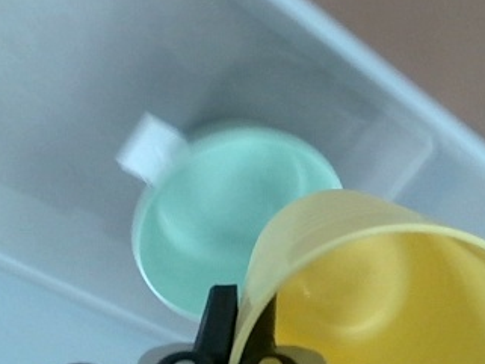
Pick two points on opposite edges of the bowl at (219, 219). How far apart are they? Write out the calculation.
True span ≈ 12.0 cm
Edges: (146, 283), (289, 136)
Span in pixels = √((289 − 146)² + (283 − 136)²) = 205 px
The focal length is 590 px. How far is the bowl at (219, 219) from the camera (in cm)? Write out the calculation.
Distance from the camera = focal length × true span / span in pixels = 590 × 12.0 / 205 = 34.5 cm
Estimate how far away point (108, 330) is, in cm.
36.9
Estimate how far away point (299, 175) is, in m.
0.38
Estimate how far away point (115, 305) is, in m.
0.38
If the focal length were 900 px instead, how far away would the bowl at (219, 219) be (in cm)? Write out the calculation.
Distance from the camera = focal length × true span / span in pixels = 900 × 12.0 / 205 = 52.7 cm
